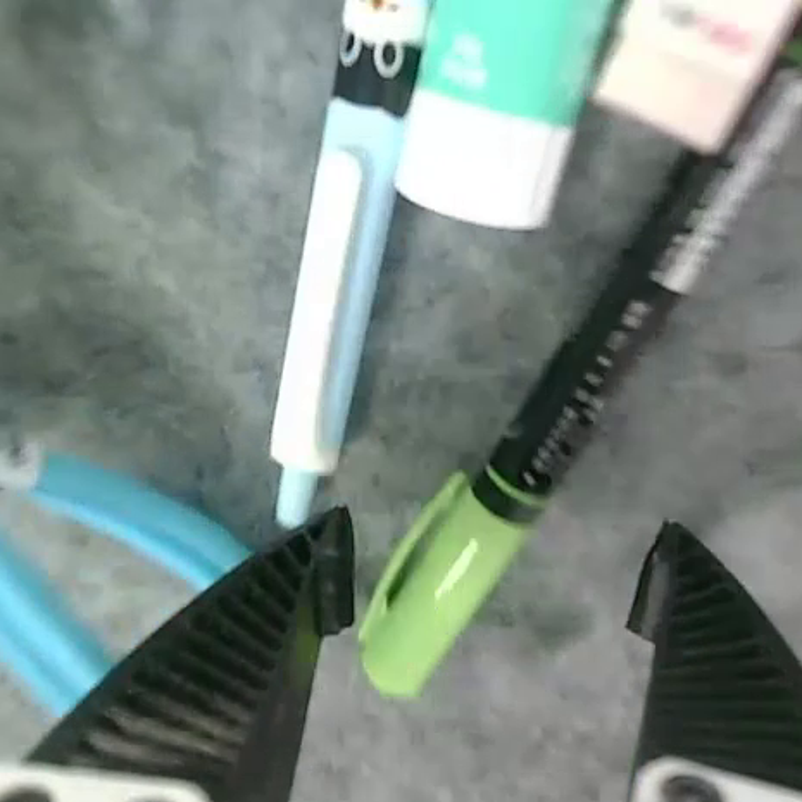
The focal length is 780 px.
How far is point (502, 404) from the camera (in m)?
0.121
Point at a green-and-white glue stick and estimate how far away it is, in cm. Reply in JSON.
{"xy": [502, 104], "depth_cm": 8.8}
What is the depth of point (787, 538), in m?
0.129
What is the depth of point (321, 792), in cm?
16.1
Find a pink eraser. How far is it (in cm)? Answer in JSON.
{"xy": [701, 59], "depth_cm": 8.9}
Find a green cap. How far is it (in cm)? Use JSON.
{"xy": [445, 587], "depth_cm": 12.3}
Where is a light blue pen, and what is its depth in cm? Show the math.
Position in the image: (332, 330)
Opposite edges: (302, 253), (380, 267)
Size in pixels = sqrt((380 - 302)^2 + (267 - 253)^2) = 79 px
True size: about 1.1 cm
Distance from the camera = focal length * true size / size in pixels = 780 * 1.1 / 79 = 10.9 cm
